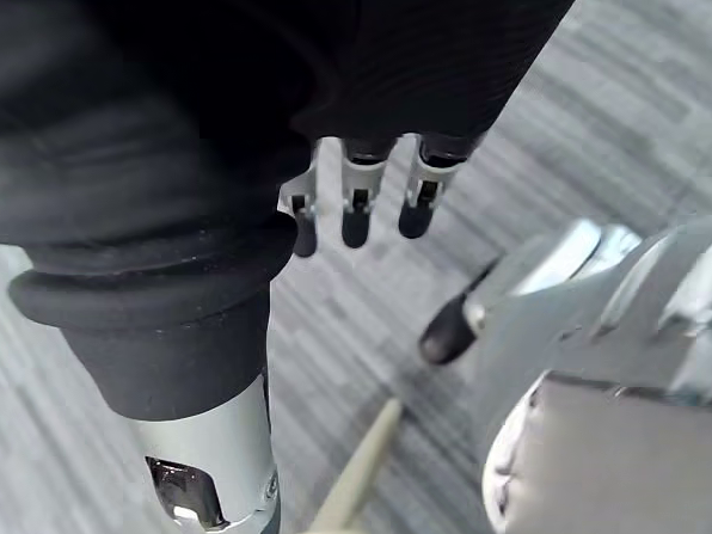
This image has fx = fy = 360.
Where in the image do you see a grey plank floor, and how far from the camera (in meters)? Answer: (640, 106), 0.57 metres
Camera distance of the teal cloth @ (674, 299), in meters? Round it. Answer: no teal cloth in this image
